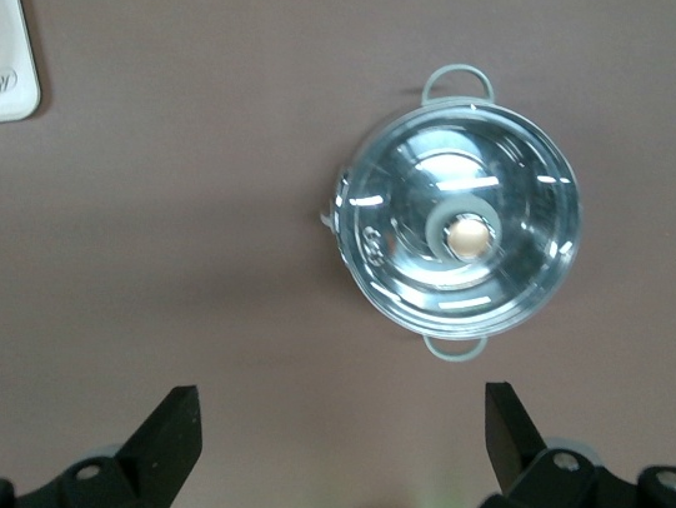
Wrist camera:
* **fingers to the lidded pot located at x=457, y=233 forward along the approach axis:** 27.0 cm
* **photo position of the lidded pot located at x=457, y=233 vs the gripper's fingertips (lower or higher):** higher
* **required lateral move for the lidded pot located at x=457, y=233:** right
